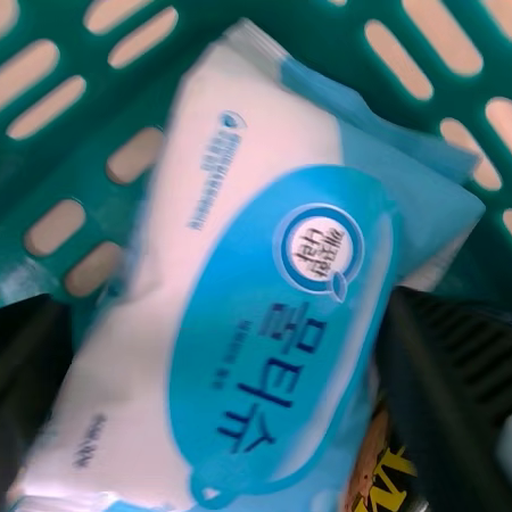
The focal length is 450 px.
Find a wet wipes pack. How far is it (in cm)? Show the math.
Position in the image: (212, 415)
Edges: (122, 271), (365, 369)
Size in the image = √((365 − 122)² + (369 − 271)²) = 262 px
True size ≈ 6.2 cm
Distance = focal length × true size ÷ size in the image = 450 × 6.2 ÷ 262 = 10.6 cm
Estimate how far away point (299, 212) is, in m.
0.097
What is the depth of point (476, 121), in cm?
11.3
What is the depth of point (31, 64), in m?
0.086
